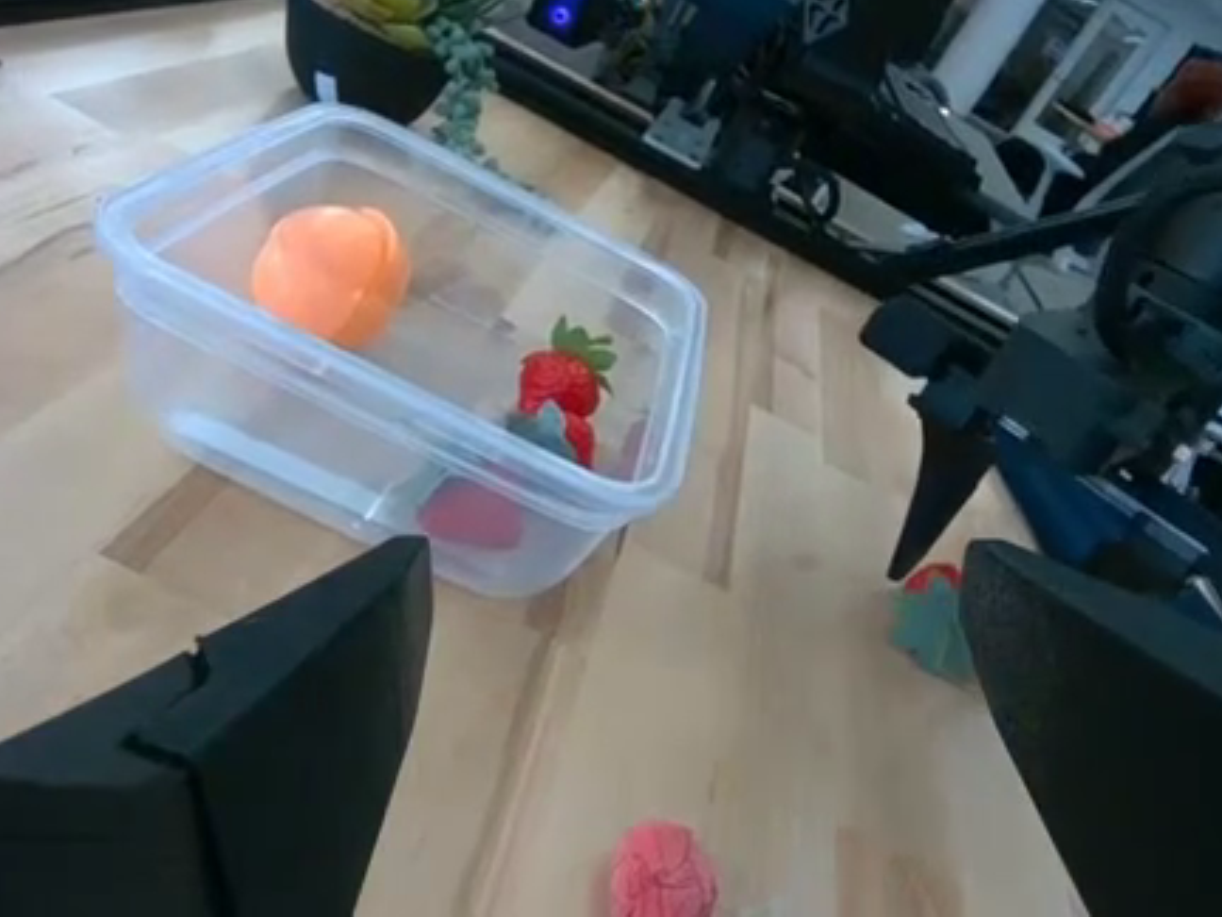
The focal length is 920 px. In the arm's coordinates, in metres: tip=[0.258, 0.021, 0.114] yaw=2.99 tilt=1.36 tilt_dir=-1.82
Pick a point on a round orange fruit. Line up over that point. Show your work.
Round orange fruit: at (332, 270)
Going straight down, the gripper lands: below the image
Offset right in the image: about -0.075 m
Offset up in the image: about 0.208 m
Image right, in the arm's axes = (cos(yaw), sin(yaw)) = (cos(2.99), sin(2.99)) = (-0.989, 0.151)
Image up, in the arm's axes = (-sin(yaw), cos(yaw)) = (-0.151, -0.989)
Move = offset right * image right + offset up * image up = -0.075 * (-0.989, 0.151) + 0.208 * (-0.151, -0.989) = (0.043, -0.217) m
Goal = tip + move = (0.258, 0.021) + (0.043, -0.217) = (0.301, -0.196) m
Length of the move = sqrt(0.043^2 + (-0.217)^2) = 0.221 m
Already lined up (within 0.02 m)? 0.221 >= 0.02, so no
